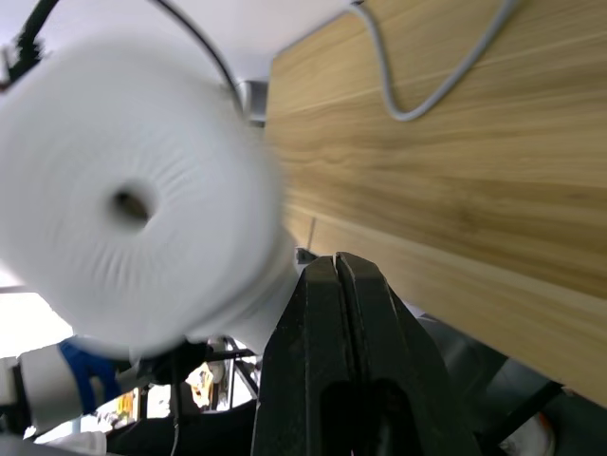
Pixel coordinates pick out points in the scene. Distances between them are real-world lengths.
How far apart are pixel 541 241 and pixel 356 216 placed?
0.209m

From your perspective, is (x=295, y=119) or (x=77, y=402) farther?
(x=295, y=119)

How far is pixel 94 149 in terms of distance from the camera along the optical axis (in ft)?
0.223

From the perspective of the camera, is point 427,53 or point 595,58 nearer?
point 595,58

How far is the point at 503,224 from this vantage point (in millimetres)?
259

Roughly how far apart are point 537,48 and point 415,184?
13.5cm

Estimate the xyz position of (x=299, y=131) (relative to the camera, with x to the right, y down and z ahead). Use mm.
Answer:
(-5, -150, 566)

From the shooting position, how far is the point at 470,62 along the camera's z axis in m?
0.278

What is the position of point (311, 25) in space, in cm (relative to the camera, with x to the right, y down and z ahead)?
(1.2, -28.7, 51.3)

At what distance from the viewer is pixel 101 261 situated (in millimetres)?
67

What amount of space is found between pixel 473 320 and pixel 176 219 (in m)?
0.271

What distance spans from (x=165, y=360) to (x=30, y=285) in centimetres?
27.3

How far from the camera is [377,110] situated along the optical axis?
0.390 meters

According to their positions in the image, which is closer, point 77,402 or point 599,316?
point 599,316

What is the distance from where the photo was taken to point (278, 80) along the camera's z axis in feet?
2.106

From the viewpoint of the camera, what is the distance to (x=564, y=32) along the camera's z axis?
0.221 metres

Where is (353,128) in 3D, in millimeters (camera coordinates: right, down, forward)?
(59, -117, 429)

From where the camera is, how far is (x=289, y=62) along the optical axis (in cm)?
59.6

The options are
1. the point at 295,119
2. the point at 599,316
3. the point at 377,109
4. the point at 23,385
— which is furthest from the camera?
the point at 295,119

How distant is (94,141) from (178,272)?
0.029 meters

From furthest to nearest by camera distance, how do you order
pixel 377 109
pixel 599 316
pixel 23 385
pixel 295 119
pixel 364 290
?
pixel 295 119 > pixel 377 109 > pixel 23 385 > pixel 599 316 > pixel 364 290

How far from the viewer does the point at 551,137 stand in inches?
9.00

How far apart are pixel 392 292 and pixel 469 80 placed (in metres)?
0.268
